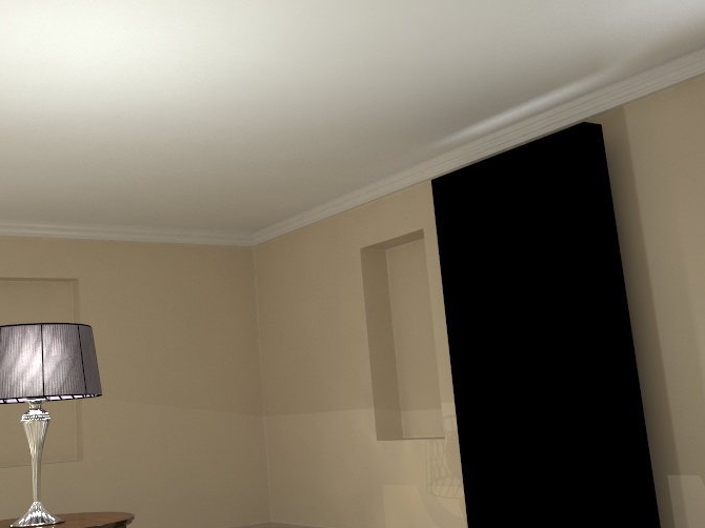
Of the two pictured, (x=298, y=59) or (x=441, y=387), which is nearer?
(x=298, y=59)

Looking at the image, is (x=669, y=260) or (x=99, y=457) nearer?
(x=669, y=260)

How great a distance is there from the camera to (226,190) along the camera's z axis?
637 centimetres

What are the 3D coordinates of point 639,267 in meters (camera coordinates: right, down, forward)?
(1.42, 0.02, 4.75)

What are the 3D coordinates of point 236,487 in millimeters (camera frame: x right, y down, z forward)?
(-922, 1763, 7405)

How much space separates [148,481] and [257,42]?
13.7ft

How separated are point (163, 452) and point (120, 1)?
447 cm

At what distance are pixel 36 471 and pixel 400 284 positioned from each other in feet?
12.2

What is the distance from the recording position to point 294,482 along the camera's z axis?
7.28 meters

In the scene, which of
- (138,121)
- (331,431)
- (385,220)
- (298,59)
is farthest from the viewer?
(331,431)

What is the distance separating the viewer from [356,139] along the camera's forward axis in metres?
5.42

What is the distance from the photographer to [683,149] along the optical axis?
4554 millimetres

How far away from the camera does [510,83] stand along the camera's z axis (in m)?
4.70

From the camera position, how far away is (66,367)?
319 centimetres

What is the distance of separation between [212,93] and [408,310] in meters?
2.64

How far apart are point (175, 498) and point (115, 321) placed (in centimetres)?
142

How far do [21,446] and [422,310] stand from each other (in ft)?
9.92

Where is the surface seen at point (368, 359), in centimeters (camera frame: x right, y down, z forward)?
(11, 66, 654)

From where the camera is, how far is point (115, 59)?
154 inches

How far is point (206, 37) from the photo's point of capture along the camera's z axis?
149 inches

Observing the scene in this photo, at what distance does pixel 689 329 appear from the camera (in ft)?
14.8

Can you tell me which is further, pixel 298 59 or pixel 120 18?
pixel 298 59

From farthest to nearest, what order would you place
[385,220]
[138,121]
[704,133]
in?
[385,220] → [138,121] → [704,133]
